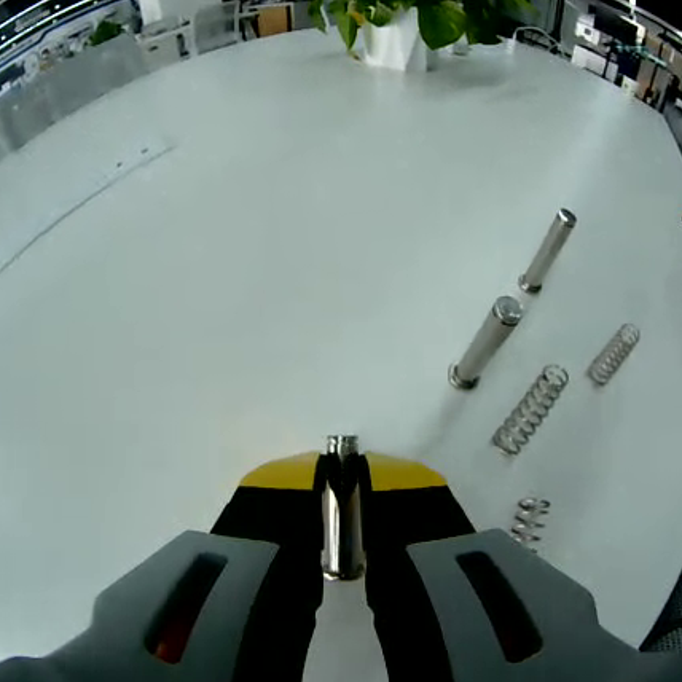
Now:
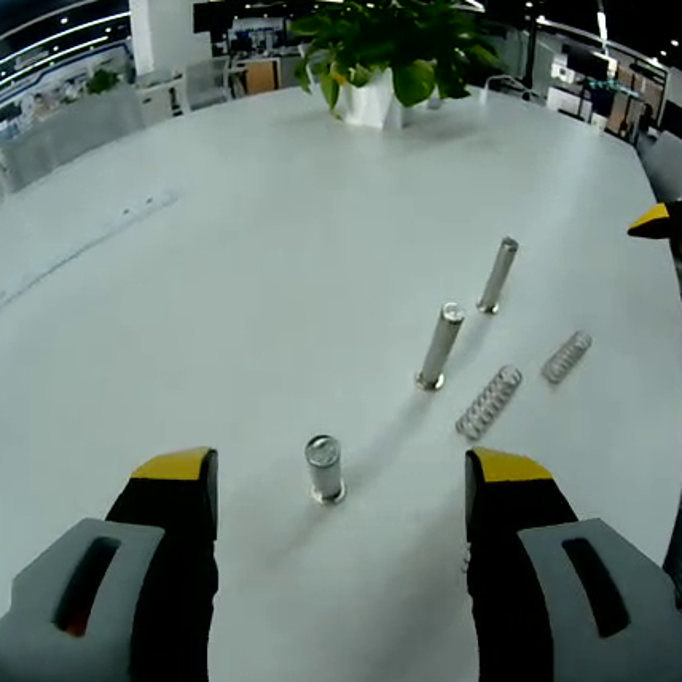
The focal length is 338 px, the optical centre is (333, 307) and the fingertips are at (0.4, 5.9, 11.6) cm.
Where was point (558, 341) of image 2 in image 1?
[605, 336]
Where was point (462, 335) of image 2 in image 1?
[513, 334]
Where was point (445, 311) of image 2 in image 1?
[498, 308]
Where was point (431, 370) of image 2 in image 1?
[469, 367]
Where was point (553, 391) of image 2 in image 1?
[599, 394]
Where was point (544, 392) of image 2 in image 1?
[589, 396]
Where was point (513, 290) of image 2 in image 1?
[557, 267]
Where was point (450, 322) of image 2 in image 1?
[503, 322]
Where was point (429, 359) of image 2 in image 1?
[469, 355]
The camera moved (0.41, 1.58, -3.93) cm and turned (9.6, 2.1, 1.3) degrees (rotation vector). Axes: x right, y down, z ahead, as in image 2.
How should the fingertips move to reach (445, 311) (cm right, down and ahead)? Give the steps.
Same point in image 1: (498, 308)
Lens distortion: large, but it has little effect on this depth
Corrected for the turn = (498, 308) rotated by (-9.6, -2.1, -1.3) degrees = (486, 361)
Parallax in y = 361 - 311 = 50 px
Pixels from centre = 361 - 307 = 54 px
Depth = (focal length · move down - pixels from centre · move ahead) / parallax = (338 · 1.58 - 54 · (-3.93)) / 50 = (534.04 - (-212.22)) / 50 = 746.26 / 50 = 14.9 cm
Right of the camera ≈ 5.1 cm
Down from the camera ≈ 0.2 cm
From the fingertips = (right, down, depth) - fingertips = (5.1, 0.2, 14.9) - (0.4, 5.9, 11.6) = (4.7, -5.7, 3.3) cm
Between the fingers? no
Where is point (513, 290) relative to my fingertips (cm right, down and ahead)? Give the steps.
Same point in image 1: (557, 267)
Lens distortion: too large to triangulate
Depth by eye ≈ 24.5 cm
Right of the camera ≈ 14.5 cm
Down from the camera ≈ -1.4 cm
From the fingertips = (right, down, depth) - fingertips = (14.5, -1.4, 24.5) - (0.4, 5.9, 11.6) = (14.1, -7.3, 12.9) cm
Between the fingers? no
